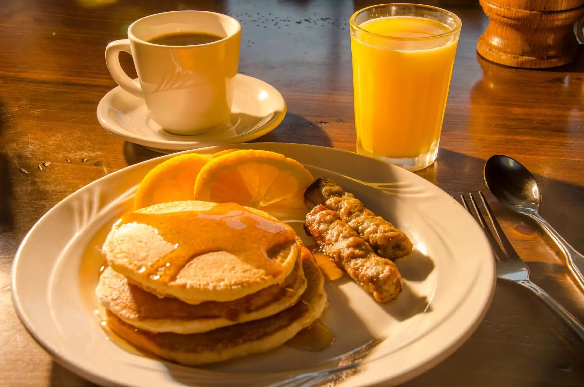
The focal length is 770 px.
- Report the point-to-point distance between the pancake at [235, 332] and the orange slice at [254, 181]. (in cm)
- about 12.4 centimeters
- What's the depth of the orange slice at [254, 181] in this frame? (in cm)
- about 49.6 centimeters
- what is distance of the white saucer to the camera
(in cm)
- about 58.7 centimeters
